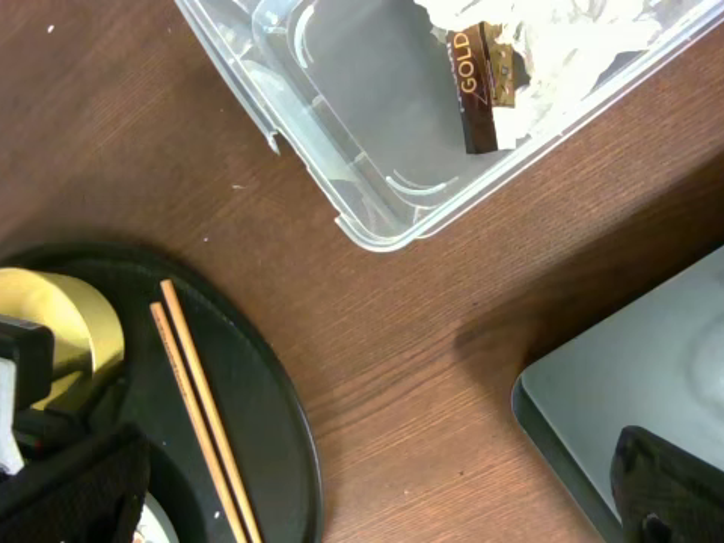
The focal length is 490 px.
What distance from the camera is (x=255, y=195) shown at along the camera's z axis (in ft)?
1.136

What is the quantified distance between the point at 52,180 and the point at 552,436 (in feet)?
1.350

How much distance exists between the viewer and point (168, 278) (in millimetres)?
362

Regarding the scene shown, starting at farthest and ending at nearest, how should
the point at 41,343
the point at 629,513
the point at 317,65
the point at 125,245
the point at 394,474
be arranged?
1. the point at 125,245
2. the point at 394,474
3. the point at 317,65
4. the point at 41,343
5. the point at 629,513

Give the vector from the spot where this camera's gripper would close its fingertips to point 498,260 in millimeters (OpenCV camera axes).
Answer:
(85, -42, 218)

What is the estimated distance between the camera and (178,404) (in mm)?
375

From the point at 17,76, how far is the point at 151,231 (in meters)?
0.163

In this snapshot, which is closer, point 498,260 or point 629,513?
point 629,513

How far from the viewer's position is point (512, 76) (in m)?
0.272

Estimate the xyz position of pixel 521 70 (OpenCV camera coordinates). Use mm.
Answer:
(90, -114, 273)

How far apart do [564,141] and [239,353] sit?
0.860ft

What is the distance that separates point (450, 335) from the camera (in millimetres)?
325

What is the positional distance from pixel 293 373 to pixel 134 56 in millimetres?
256

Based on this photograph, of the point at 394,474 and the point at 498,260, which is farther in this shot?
the point at 394,474

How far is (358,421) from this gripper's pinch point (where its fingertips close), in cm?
26.1

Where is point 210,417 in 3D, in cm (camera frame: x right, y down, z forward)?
(-11.2, 10.8, 36.5)

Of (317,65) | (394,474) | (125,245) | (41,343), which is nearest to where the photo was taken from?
(41,343)

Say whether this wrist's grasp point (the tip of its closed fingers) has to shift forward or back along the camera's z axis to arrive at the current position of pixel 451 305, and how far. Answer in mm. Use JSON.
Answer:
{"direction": "forward", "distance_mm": 228}

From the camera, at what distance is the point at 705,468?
0.236 ft

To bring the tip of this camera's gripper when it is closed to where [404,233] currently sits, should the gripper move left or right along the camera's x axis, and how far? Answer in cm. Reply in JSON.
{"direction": "right", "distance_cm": 2.5}

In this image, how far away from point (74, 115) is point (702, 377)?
469mm

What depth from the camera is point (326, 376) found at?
13.70 inches

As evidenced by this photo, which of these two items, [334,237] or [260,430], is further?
[260,430]

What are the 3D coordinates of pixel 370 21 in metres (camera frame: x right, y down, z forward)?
(0.006, -0.160, 0.311)

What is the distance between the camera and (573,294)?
304 mm

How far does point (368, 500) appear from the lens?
0.351 m

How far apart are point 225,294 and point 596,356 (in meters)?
0.255
